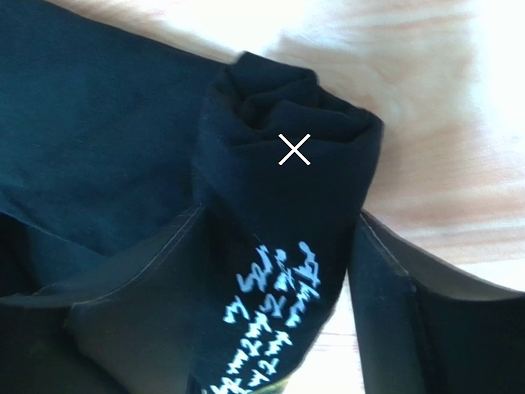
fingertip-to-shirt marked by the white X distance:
39 millimetres.
